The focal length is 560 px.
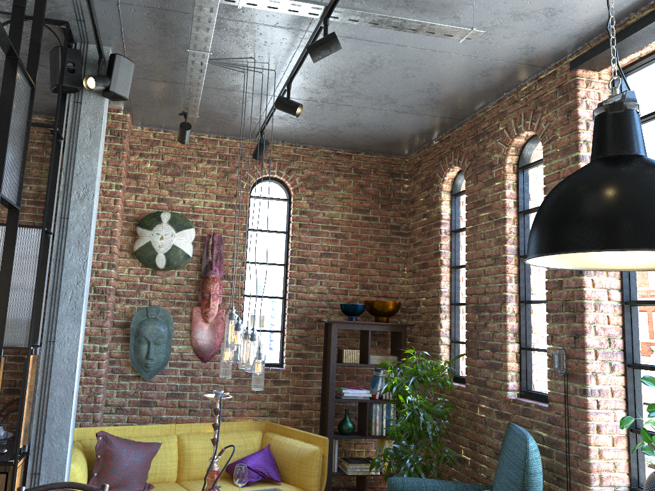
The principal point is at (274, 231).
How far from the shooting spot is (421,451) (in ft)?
15.8

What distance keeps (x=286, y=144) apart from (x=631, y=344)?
327cm

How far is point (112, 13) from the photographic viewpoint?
3213mm

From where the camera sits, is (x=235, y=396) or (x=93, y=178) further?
(x=235, y=396)

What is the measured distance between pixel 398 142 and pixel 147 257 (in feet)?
8.20

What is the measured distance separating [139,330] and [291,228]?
165 cm

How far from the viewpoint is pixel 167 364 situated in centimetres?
487

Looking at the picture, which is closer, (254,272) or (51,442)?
(51,442)

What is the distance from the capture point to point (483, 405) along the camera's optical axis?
13.1 ft

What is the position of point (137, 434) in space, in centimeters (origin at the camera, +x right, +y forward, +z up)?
(-107, 445, -161)

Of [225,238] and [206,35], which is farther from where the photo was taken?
[225,238]

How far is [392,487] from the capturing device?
11.9 feet

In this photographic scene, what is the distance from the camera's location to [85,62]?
11.7ft

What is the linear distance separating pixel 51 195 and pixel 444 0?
249 cm

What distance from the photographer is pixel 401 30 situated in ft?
9.75

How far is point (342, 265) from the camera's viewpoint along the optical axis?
531 centimetres

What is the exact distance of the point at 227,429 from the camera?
15.7 feet

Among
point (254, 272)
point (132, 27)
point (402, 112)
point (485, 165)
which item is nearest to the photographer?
point (132, 27)

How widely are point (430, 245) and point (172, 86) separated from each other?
8.49 feet

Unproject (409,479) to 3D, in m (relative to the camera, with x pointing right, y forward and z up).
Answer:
(0.88, 3.64, -1.61)

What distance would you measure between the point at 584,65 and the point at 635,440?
2.12 m

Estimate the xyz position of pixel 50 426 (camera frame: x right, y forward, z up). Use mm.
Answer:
(-1284, 3241, -1122)

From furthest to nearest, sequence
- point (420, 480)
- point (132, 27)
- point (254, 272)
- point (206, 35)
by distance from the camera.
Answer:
1. point (254, 272)
2. point (420, 480)
3. point (132, 27)
4. point (206, 35)
